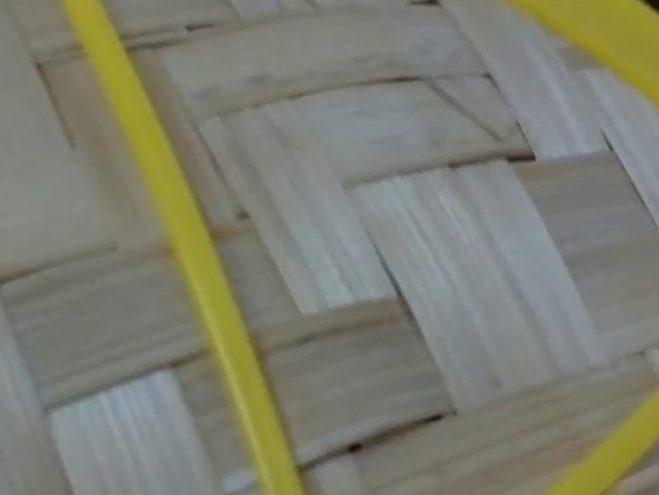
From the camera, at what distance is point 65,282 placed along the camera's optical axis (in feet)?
0.410

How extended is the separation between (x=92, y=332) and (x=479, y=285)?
0.042m

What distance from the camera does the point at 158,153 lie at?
13.6cm

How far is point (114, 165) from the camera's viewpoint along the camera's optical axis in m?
0.134

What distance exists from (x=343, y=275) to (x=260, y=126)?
2.0 cm

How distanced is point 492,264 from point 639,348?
0.019 meters

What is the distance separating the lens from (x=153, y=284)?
128 millimetres

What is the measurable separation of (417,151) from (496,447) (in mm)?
36

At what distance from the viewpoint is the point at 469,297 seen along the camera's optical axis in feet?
0.453

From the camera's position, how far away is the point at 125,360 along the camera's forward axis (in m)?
0.123

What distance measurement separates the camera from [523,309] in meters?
0.139

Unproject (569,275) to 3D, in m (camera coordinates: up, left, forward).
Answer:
(-0.003, -0.027, 0.144)

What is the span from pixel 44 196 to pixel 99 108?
1.3 centimetres

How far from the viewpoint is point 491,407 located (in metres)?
0.133

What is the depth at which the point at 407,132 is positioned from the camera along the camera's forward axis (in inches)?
5.81

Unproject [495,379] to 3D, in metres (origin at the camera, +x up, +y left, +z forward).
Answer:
(-0.014, -0.017, 0.134)

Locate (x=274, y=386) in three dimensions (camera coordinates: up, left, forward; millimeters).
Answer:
(-14, 5, 126)
